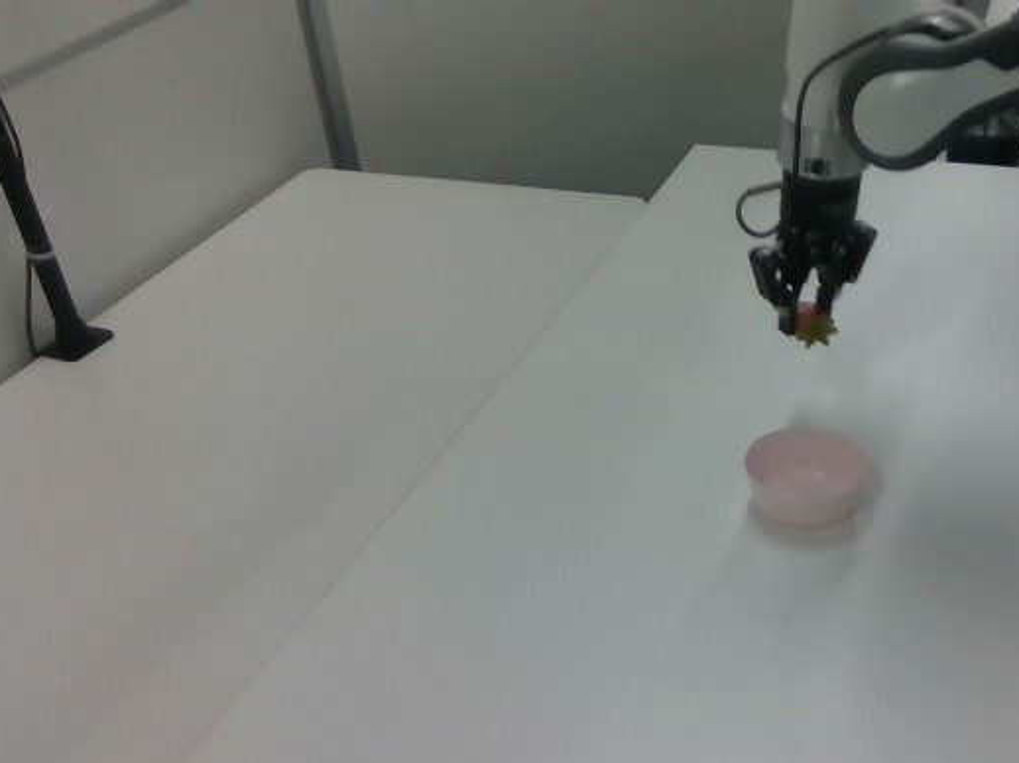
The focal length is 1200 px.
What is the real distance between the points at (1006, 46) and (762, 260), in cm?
31.8
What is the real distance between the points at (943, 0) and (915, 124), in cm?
15.3
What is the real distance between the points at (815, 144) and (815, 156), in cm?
1.1
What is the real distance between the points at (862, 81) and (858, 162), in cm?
14.9
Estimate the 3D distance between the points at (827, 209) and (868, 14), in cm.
17.8
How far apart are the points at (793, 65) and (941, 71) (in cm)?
17.0
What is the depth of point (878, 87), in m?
0.93
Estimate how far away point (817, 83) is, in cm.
103.5
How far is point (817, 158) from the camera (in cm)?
107.2
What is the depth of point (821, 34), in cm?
100.9
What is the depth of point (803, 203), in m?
1.11
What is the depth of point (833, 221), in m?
1.12
